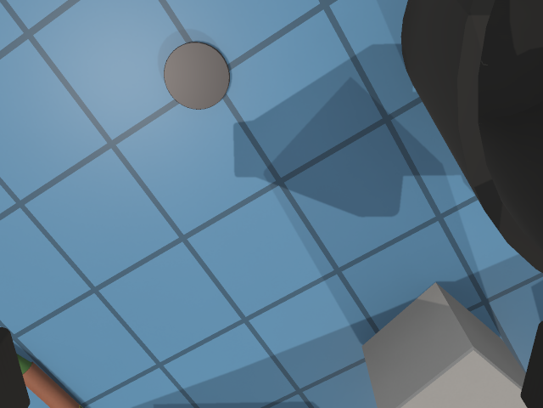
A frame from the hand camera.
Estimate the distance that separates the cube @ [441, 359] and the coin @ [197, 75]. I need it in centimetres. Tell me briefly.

Close to 12.0 centimeters.

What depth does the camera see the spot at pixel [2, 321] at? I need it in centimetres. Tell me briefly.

Estimated at 19.7 centimeters.

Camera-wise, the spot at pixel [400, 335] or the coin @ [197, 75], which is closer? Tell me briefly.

It's the coin @ [197, 75].

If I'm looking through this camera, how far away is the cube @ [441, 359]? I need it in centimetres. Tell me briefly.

That's 16.0 centimeters.

